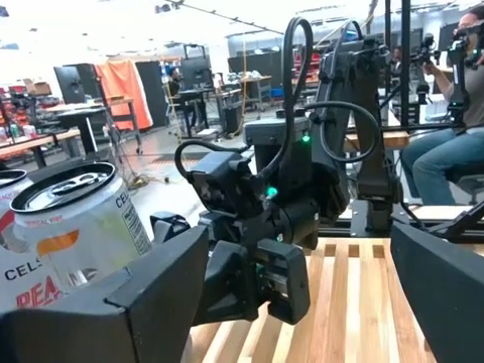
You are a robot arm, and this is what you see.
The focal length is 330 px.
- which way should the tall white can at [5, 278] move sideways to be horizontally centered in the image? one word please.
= right
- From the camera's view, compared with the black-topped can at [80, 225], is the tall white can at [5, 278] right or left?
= left
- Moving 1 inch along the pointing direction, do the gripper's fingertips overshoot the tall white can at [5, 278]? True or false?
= False.
